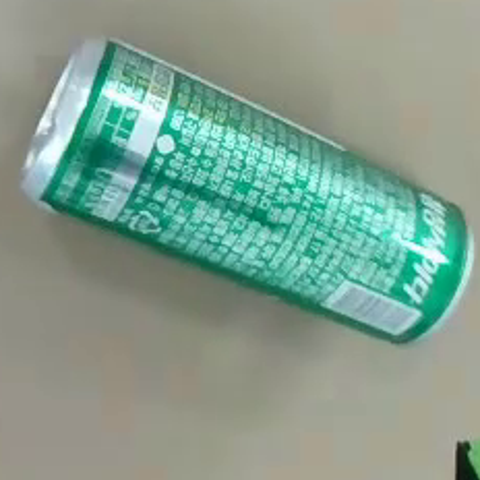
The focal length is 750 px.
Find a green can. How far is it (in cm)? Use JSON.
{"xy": [253, 191], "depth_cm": 20.2}
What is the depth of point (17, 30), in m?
0.22
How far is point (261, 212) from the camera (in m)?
0.20
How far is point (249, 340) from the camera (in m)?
0.27
